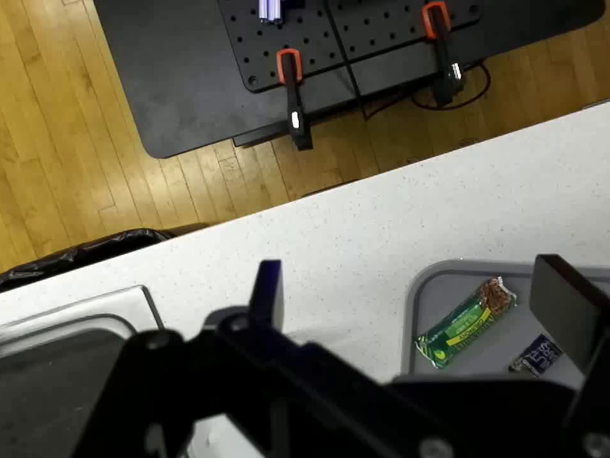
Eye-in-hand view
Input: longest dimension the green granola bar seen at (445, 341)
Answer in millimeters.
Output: about 130 mm
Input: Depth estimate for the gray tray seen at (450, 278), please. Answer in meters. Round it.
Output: about 0.59 m
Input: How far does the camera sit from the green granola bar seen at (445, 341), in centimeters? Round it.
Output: about 57 cm
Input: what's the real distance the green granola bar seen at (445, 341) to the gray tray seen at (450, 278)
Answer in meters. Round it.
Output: about 0.08 m
